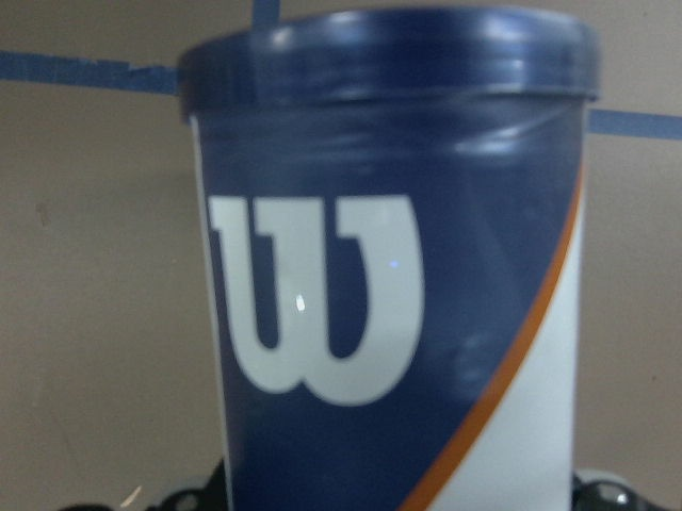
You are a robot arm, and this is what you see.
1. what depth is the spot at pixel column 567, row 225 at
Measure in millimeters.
~127 millimeters
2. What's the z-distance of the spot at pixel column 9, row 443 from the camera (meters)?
~0.170 meters
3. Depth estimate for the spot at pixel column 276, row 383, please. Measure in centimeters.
~10.4 centimeters
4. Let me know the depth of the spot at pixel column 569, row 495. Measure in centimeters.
~11.0 centimeters
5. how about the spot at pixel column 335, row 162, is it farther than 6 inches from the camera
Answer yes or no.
no
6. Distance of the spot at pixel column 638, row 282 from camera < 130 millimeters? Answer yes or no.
no
